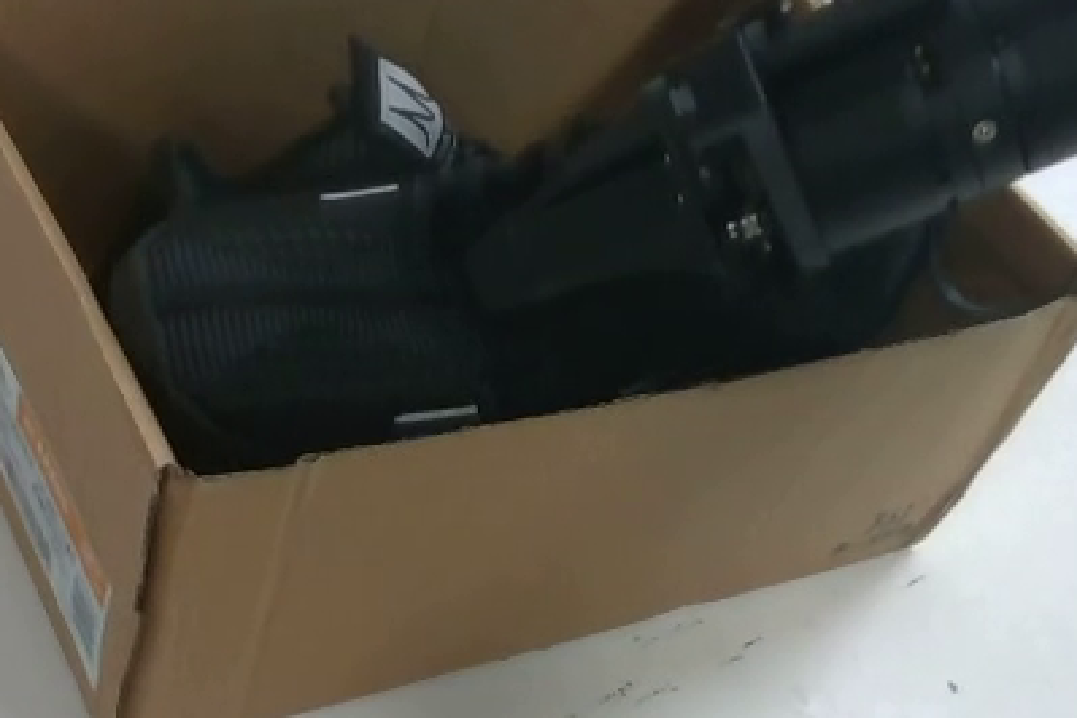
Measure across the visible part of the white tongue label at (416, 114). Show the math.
Real size ≈ 2.7 cm
Endpoints: (377, 85), (443, 133)
Apparent size = sqrt((443 - 377)^2 + (133 - 85)^2) = 82 px
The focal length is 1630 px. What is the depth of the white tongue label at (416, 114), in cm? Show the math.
Distance from the camera = focal length * real size / apparent size = 1630 * 2.7 / 82 = 53.7 cm
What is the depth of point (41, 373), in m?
0.46
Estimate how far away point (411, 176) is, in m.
0.51
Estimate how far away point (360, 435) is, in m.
0.46
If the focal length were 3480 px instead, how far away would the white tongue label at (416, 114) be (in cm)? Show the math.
Distance from the camera = focal length * real size / apparent size = 3480 * 2.7 / 82 = 114.6 cm
